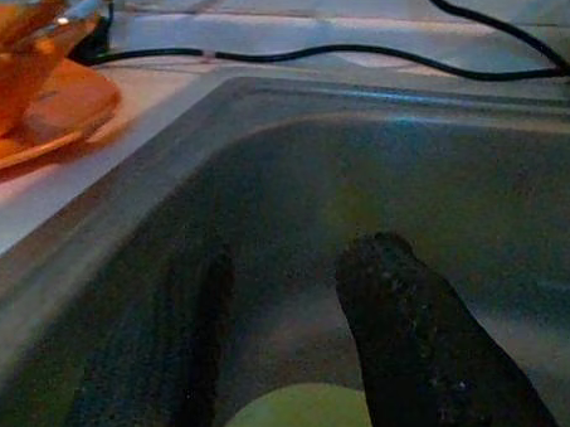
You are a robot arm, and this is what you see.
Of the spot at (268,59) and the spot at (9,233), the one nearer the lens is the spot at (9,233).
Relative to the camera, the spot at (430,62) sits at a depth of 40.3 centimeters.
Between the spot at (439,39) and the spot at (379,299), the one that comes first in depth is the spot at (379,299).
Checking the spot at (308,394) against the spot at (425,323), the one with less depth is the spot at (425,323).
In the real scene, the spot at (425,323) and the spot at (9,233) are separated by 19.8 centimeters, point to point.
